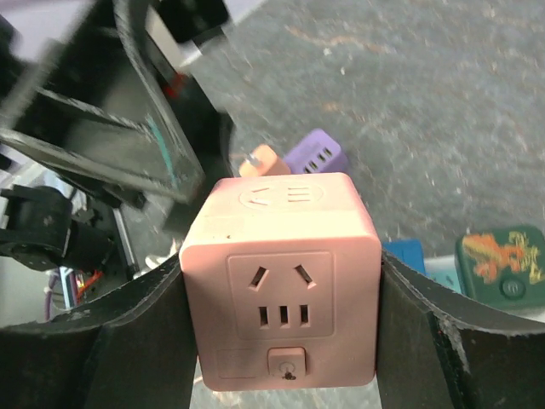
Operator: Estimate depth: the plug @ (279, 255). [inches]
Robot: Maybe 4.2 inches.
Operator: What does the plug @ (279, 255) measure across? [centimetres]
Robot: It's about 5.8 centimetres across.
